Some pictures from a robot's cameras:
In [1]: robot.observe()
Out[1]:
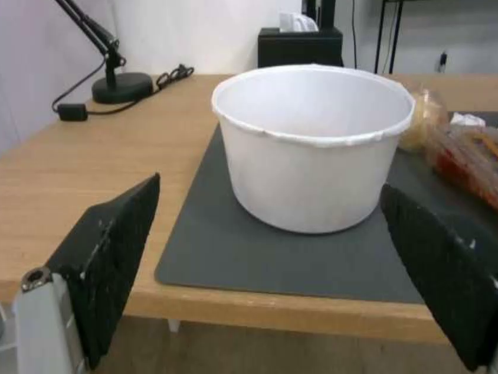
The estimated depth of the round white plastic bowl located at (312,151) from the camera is 24.6 cm.
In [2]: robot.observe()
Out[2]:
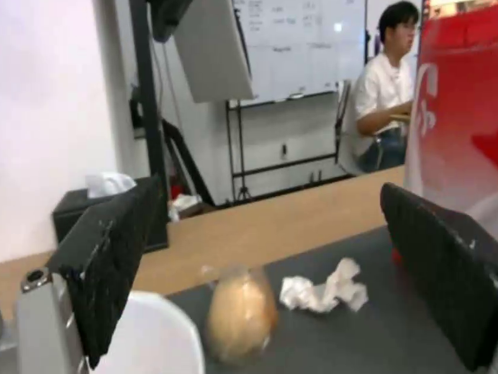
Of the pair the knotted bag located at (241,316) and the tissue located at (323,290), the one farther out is the tissue.
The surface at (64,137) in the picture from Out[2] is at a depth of 59.0 cm.
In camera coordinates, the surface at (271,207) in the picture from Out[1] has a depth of 29.3 cm.
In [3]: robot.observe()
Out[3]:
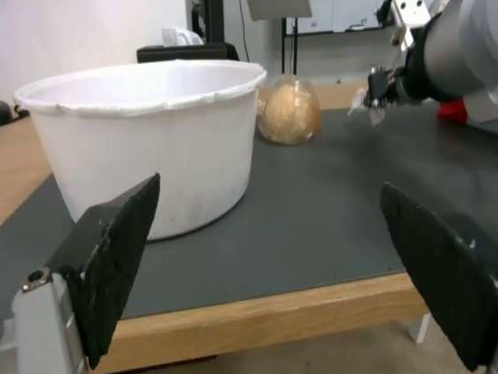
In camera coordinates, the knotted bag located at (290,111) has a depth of 39.5 cm.
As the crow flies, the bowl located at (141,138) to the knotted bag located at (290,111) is 24.5 cm.
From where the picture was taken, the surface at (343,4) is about 285.4 cm away.
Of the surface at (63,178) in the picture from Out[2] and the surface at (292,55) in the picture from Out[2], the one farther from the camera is the surface at (292,55) in the picture from Out[2].
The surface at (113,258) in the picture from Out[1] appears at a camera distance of 8.8 cm.
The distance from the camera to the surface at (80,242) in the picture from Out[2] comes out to 8.3 cm.
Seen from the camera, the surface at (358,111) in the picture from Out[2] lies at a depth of 205.6 cm.
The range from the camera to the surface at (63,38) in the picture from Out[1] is 81.7 cm.
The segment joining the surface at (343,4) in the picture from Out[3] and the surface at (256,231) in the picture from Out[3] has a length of 310.0 cm.
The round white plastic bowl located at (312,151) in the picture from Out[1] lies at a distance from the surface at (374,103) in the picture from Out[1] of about 17.1 cm.
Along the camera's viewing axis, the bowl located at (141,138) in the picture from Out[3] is 19.3 cm out.
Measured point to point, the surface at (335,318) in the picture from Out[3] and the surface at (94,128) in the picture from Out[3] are 18.6 cm apart.
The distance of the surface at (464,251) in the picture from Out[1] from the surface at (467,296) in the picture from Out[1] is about 0.9 cm.
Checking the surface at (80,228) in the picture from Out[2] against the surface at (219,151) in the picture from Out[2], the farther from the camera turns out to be the surface at (219,151) in the picture from Out[2].
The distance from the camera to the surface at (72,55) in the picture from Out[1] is 83.1 cm.
